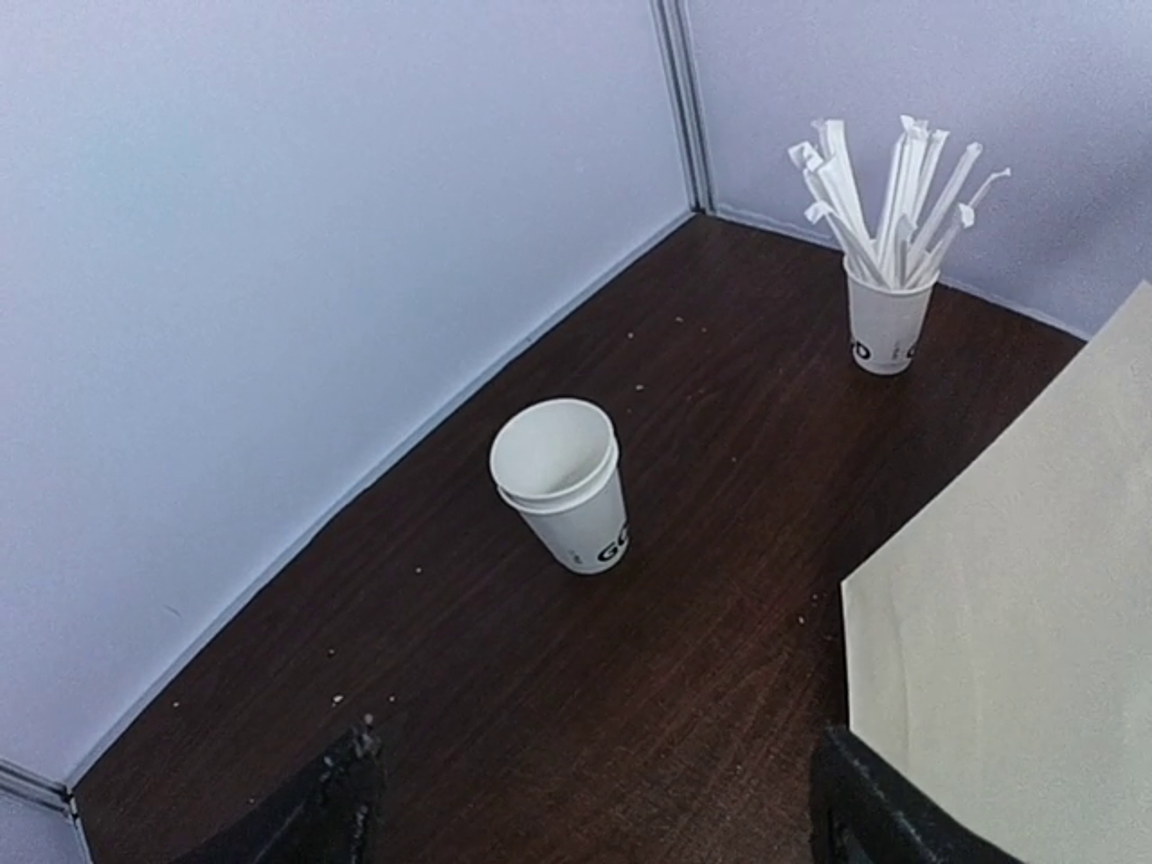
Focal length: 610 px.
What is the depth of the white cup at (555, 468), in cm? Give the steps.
True span: about 12.8 cm
Edges: (548, 402), (566, 566)
Span in pixels = sqrt((566 - 548)^2 + (566 - 402)^2) = 165 px
Depth = focal length * true span / span in pixels = 610 * 12.8 / 165 = 47.3 cm
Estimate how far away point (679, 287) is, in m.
0.712
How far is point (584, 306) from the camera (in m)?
0.729
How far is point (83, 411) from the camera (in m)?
0.391
